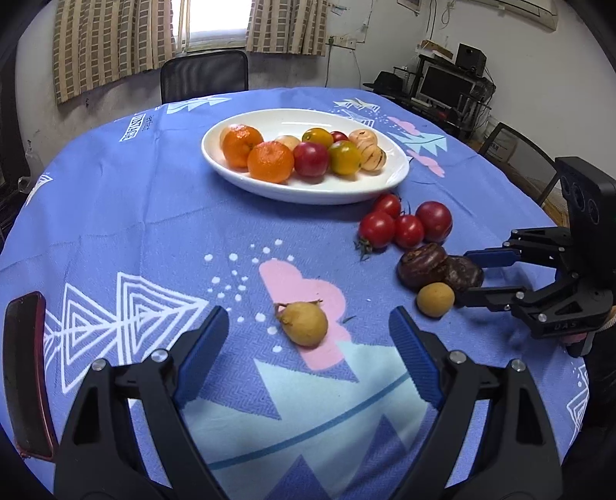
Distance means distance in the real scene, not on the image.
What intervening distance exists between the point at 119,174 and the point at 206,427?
11.99 inches

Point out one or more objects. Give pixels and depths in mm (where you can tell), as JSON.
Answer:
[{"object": "stemmed longan", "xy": [304, 324], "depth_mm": 123}, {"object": "white oval plate", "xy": [392, 181]}, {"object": "dark red phone", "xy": [25, 369]}, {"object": "black chair", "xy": [204, 75], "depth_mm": 793}]

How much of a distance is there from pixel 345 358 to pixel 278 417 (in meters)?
0.054

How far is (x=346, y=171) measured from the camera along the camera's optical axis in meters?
0.242

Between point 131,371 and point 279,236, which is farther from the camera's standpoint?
point 279,236

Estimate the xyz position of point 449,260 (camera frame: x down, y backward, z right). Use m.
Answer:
(0.014, -0.172, 0.118)

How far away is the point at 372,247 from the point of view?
0.624ft

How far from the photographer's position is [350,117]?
1.412 ft

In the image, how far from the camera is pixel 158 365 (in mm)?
61

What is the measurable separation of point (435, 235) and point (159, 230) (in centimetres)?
24.7

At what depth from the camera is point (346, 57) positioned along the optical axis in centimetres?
119.5

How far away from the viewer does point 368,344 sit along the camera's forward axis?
13.8 centimetres

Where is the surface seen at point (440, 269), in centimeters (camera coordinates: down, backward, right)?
(1.8, -15.2, 9.6)

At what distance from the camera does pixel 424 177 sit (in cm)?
29.6

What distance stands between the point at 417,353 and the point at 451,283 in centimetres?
10.5

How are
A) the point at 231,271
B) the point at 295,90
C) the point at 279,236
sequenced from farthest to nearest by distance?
the point at 295,90, the point at 279,236, the point at 231,271

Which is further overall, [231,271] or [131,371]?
[231,271]

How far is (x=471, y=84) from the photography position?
1.008 metres
